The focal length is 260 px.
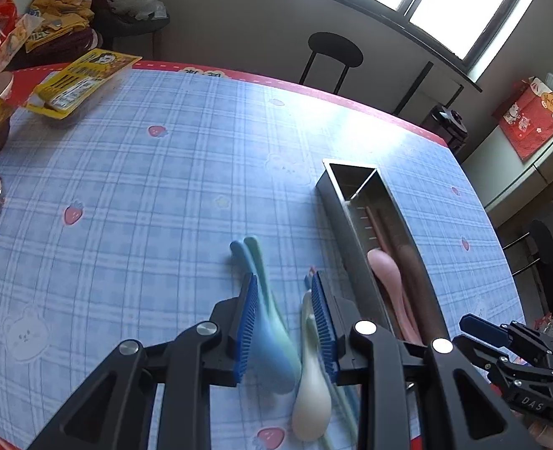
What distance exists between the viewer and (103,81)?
10.58 inches

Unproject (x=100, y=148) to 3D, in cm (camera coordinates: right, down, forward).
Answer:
(-22.7, -9.6, 26.4)

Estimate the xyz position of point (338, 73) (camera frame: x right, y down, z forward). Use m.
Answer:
(0.309, -0.761, 1.106)

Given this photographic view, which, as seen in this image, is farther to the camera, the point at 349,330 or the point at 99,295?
the point at 99,295

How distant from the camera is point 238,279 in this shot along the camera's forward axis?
0.795 ft

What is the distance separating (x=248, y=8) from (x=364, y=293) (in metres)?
1.159

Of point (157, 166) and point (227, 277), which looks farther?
point (157, 166)

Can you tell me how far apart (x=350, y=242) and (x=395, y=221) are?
0.088m

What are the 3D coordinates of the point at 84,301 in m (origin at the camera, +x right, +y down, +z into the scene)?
(-0.175, 0.071, 0.177)

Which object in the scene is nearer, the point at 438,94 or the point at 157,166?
the point at 157,166

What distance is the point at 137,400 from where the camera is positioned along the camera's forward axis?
51mm

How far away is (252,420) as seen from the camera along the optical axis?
0.174 m

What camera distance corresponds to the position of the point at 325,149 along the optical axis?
39.6 centimetres

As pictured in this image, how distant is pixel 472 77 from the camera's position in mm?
1148

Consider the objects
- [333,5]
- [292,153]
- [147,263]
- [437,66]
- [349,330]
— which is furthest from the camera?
[437,66]

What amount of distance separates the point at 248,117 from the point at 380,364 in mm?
391

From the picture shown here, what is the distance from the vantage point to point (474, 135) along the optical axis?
1.535 metres

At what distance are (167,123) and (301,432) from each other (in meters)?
0.396

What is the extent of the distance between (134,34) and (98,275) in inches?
35.19

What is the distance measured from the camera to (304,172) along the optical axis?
0.350 m

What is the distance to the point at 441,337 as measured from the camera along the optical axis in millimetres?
235

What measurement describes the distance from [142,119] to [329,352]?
0.369 meters

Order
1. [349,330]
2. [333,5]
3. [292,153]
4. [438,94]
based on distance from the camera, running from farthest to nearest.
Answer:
1. [438,94]
2. [333,5]
3. [292,153]
4. [349,330]
